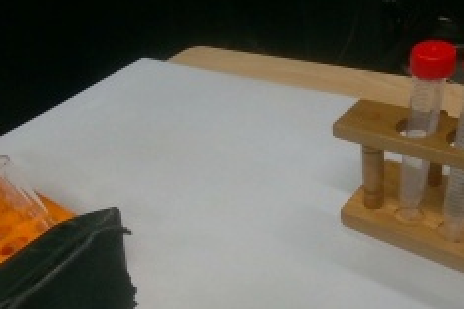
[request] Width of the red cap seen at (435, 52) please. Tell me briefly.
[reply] To grasp the red cap seen at (435, 52), the gripper must open about 2.0 centimetres.
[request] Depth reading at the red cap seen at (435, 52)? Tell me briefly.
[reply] In camera coordinates, the red cap seen at (435, 52) has a depth of 20.5 centimetres.
